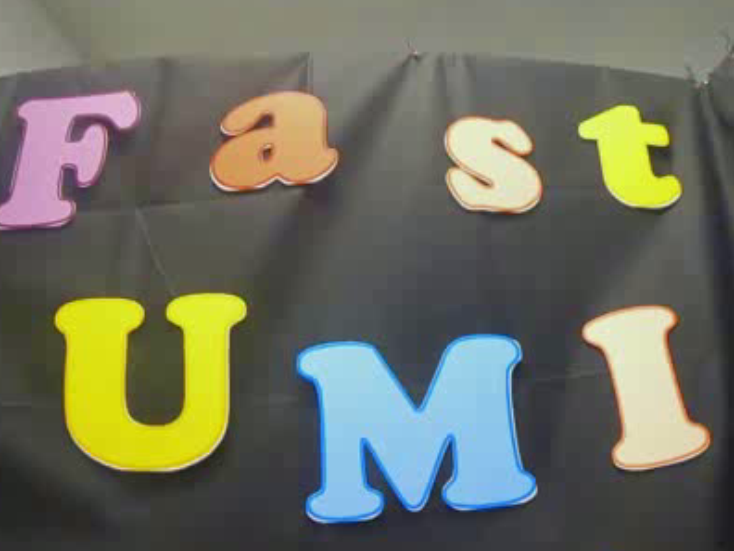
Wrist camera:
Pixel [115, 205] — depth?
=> 101 cm
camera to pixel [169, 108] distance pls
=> 110 cm
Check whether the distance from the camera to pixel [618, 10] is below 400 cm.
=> Yep
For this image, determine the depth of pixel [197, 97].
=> 111 cm
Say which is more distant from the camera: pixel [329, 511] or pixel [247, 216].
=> Pixel [247, 216]
